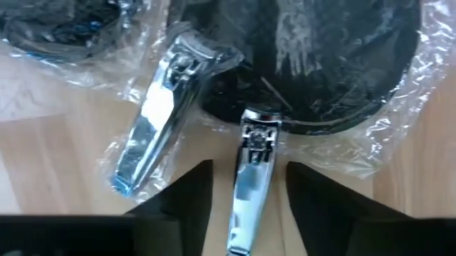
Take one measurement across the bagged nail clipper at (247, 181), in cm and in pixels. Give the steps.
Real size: about 1.2 cm
Edges: (234, 180), (269, 184)
Apparent size = sqrt((269 - 234)^2 + (184 - 180)^2) = 35 px
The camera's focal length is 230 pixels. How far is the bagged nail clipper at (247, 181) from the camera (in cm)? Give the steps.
Depth = focal length * real size / apparent size = 230 * 1.2 / 35 = 7.9 cm
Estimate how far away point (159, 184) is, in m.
0.093
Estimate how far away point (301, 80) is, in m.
0.075
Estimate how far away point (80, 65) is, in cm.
7.9
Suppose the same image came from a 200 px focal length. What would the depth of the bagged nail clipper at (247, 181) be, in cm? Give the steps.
Depth = focal length * real size / apparent size = 200 * 1.2 / 35 = 6.9 cm
